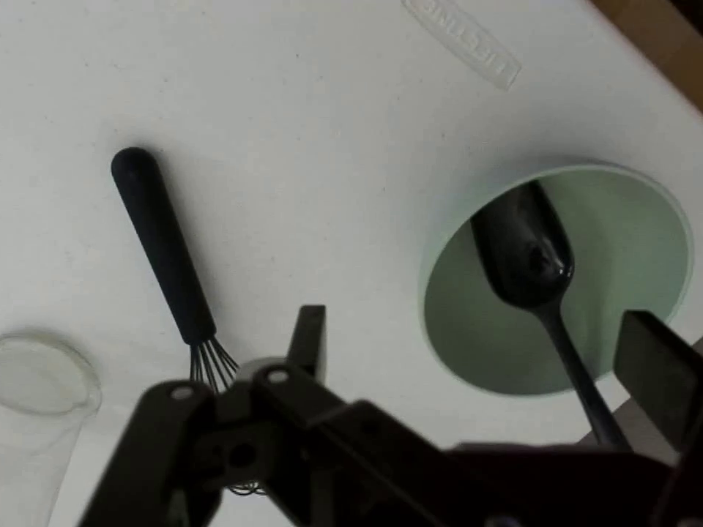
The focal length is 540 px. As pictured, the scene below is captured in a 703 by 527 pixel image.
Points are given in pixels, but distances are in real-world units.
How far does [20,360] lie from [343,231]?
228mm

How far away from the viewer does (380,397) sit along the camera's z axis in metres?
0.414

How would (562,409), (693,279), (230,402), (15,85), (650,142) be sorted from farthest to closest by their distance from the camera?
(562,409)
(693,279)
(650,142)
(15,85)
(230,402)

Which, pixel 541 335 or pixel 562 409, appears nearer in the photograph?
pixel 541 335

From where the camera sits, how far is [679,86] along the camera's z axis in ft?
1.111

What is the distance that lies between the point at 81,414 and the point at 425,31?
1.080 ft

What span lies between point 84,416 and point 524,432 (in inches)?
13.16

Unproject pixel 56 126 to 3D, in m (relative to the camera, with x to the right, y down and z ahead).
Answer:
(-0.157, -0.074, 0.297)

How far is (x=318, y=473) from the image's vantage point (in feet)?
0.315

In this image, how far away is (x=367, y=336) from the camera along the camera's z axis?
38.3 centimetres

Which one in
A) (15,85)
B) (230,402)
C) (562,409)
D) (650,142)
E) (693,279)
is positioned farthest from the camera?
(562,409)

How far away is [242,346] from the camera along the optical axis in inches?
14.94

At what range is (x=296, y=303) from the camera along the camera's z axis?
365 millimetres

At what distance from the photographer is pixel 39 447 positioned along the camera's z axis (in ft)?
1.049

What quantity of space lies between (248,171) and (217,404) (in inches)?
8.72

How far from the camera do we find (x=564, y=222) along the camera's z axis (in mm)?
335

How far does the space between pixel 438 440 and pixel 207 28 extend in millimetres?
344

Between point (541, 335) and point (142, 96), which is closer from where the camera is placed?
point (142, 96)

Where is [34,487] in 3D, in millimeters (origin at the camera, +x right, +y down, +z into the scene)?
(-168, 119, 294)

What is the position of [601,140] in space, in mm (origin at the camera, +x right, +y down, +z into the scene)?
(151, -74, 318)

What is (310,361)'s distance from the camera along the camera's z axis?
126mm

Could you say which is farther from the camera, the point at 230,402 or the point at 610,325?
the point at 610,325

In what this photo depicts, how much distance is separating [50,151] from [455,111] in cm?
22.6
